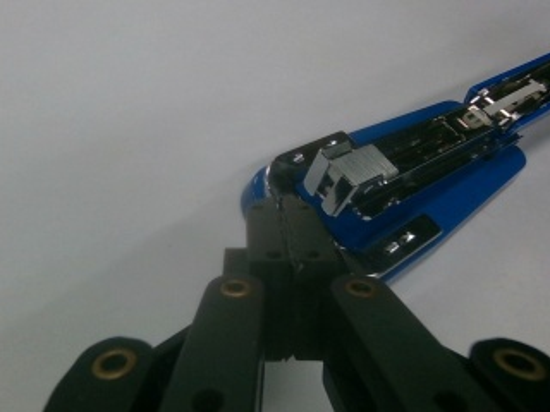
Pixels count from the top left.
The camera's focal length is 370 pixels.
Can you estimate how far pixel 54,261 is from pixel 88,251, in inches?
0.4 inches or so.

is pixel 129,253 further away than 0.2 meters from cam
No.

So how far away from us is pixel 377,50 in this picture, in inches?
Estimated at 9.0 inches.

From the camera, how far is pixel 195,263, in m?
About 0.117 meters from the camera.

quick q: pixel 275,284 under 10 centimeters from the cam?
Yes.

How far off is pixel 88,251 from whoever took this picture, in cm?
Roughly 10.9 centimeters from the viewpoint.

